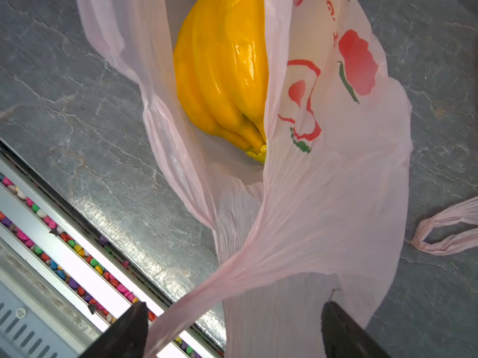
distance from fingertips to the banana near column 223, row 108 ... 15.0 centimetres
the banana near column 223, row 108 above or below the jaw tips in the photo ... above
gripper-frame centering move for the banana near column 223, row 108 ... left by 1.0 centimetres / up by 6.3 centimetres
